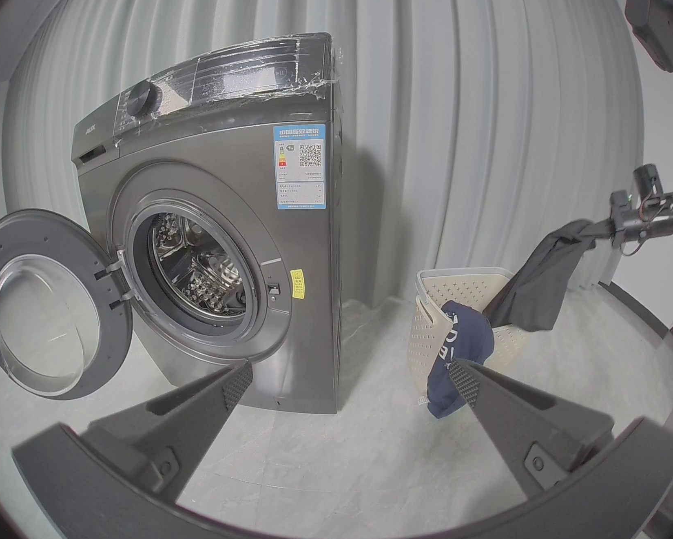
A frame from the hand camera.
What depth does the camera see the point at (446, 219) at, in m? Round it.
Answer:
0.86 m
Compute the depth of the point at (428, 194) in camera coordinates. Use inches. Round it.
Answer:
30 in
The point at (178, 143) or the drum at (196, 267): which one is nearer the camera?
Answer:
The point at (178, 143)
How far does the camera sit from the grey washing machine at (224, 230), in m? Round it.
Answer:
0.31 m
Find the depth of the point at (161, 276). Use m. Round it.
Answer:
0.45 m
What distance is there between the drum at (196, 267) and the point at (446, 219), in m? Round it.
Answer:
1.04 m
